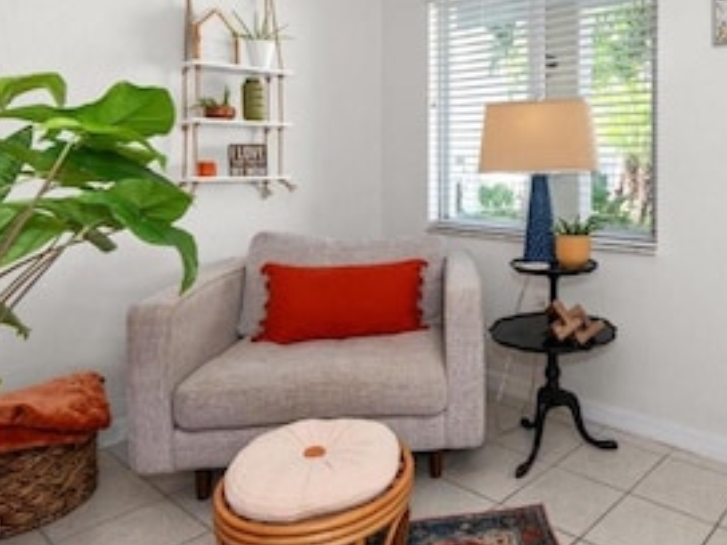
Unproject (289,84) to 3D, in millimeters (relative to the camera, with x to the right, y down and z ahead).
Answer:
(-310, -905, 3073)

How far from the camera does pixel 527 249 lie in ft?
7.77

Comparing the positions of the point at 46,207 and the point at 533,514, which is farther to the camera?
the point at 533,514

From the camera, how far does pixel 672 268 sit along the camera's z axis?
2210 millimetres

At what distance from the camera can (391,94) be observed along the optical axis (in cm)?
334

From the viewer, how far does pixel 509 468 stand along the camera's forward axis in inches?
91.4

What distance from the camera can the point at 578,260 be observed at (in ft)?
7.28

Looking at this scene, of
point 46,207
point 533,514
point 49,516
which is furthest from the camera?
point 49,516

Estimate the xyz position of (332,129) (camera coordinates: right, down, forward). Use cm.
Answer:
(-12, -74, 325)

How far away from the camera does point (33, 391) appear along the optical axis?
2.51 metres

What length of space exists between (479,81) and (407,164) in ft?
2.01

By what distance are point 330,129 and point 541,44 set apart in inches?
45.8

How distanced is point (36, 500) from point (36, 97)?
1.32m

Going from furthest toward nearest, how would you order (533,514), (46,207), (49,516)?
(49,516)
(533,514)
(46,207)

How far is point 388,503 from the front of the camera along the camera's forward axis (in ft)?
5.13

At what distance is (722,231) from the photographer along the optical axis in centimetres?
201

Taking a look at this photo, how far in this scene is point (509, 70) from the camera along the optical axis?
275 cm

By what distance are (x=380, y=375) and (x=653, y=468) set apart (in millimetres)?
1029

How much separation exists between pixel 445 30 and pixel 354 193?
0.97 meters

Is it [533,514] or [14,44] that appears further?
[14,44]

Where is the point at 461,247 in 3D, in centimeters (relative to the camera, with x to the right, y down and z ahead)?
(47, -12, 289)

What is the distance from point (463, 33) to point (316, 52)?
0.72m
